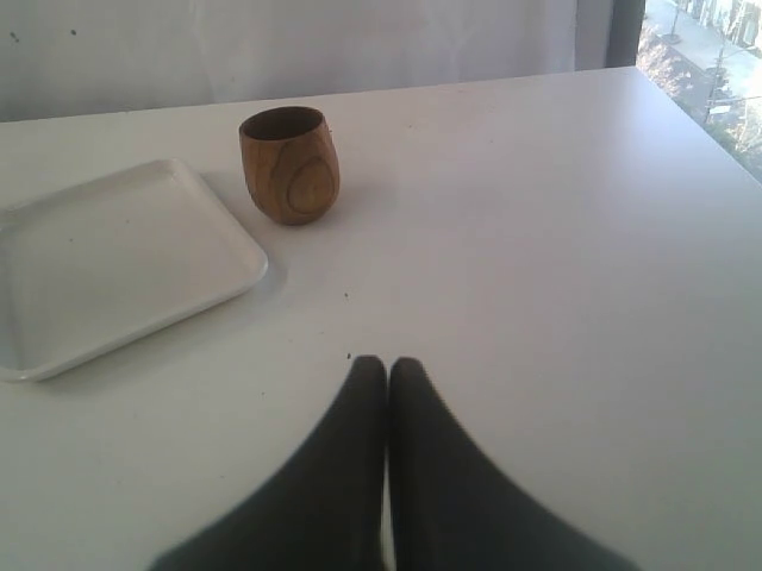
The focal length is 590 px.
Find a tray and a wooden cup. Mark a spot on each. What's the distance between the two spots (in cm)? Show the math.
Tray: at (72, 345), depth ~ 39.5 cm
Wooden cup: at (288, 164), depth ~ 46.7 cm
Gap across the image ~ 18.8 cm
Depth gap = 46.7 - 39.5 = 7.2 cm
Straight-line distance = sqrt(gap across the image**2 + depth gap**2) = sqrt(18.8**2 + 7.2**2) = 20.1 cm
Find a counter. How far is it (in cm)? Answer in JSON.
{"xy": [572, 238], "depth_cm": 44.2}
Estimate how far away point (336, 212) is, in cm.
51.1
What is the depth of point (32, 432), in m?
0.338
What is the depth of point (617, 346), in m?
0.347
